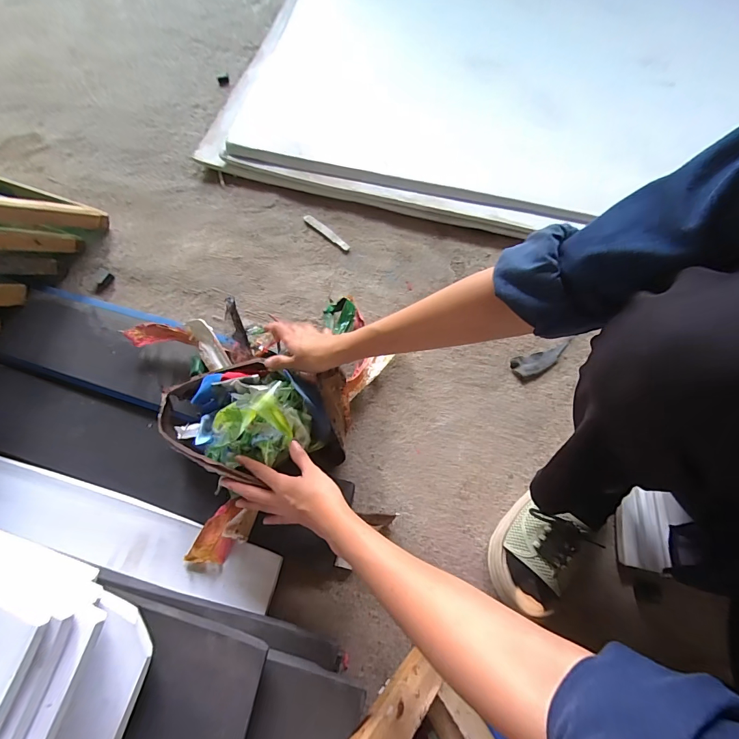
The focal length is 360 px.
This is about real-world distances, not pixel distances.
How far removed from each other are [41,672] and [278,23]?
3.995 feet

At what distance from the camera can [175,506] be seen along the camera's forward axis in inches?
20.49

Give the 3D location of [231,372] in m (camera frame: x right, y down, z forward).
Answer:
(-0.188, 0.004, 0.493)

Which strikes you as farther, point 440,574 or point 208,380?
point 208,380

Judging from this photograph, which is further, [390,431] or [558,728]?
[390,431]

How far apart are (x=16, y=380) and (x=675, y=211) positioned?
84.6cm

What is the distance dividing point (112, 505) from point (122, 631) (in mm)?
208

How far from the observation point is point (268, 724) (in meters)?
0.36

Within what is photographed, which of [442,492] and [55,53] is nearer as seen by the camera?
[442,492]

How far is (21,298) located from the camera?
2.037ft

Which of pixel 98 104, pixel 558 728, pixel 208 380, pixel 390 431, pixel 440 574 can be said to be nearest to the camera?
pixel 558 728

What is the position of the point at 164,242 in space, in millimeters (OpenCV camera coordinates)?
(-398, -246, 703)

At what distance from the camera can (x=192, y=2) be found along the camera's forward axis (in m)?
1.01

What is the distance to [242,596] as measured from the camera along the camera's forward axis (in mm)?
470

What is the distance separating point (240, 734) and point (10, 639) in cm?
22.4

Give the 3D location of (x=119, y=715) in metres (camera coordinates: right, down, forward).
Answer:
(-0.235, 0.326, 0.340)

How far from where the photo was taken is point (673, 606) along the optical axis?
0.46 meters

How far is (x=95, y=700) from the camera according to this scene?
1.133 ft

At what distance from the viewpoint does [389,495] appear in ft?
1.75

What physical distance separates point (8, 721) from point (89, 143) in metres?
0.98

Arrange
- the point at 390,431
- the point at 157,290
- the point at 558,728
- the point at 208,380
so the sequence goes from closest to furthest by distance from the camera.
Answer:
the point at 558,728 < the point at 208,380 < the point at 390,431 < the point at 157,290

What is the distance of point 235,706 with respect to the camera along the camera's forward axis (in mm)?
356

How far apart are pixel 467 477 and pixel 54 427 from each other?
64.0 cm
